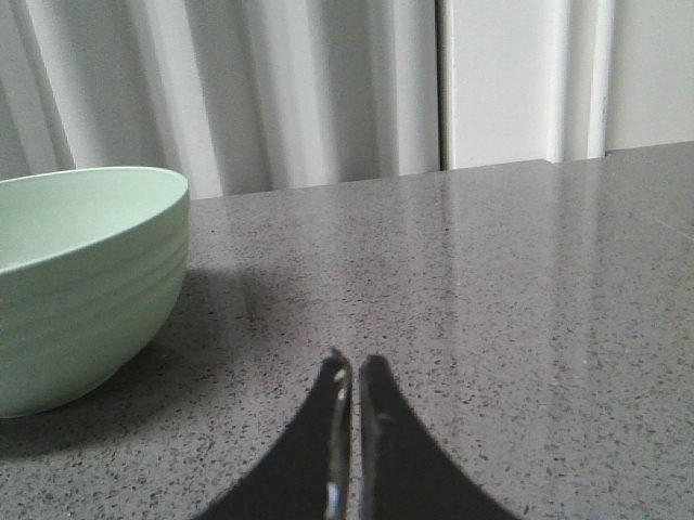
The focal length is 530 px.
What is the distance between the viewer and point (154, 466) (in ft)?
0.76

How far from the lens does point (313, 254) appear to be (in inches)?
17.48

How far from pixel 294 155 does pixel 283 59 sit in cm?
11.3

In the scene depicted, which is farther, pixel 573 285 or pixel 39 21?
pixel 39 21

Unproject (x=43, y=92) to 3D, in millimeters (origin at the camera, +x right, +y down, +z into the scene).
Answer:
(-356, -181, 621)

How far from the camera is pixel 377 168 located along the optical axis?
0.69m

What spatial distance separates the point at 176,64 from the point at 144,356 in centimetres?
40.6

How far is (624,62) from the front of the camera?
0.61 meters

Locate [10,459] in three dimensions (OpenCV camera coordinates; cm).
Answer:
(-15.6, 9.7, 24.4)

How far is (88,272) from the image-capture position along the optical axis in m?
0.23

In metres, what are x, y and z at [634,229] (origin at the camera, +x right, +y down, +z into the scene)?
(0.226, -0.016, 0.427)

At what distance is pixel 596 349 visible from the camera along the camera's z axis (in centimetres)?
28.2

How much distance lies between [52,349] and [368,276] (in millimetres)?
217

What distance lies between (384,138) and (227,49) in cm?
21.1

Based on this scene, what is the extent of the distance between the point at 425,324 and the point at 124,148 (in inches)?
19.34

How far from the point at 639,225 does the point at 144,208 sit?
0.38m

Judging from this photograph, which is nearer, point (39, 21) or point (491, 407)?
point (491, 407)

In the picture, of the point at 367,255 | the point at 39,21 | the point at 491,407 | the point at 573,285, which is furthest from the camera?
the point at 39,21

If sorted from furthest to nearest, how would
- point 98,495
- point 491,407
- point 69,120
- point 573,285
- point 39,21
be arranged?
1. point 69,120
2. point 39,21
3. point 573,285
4. point 491,407
5. point 98,495

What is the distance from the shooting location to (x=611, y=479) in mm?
204

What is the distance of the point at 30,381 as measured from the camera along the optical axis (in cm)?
23.4

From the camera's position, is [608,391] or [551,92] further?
[551,92]

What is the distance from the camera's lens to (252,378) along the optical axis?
0.29 meters
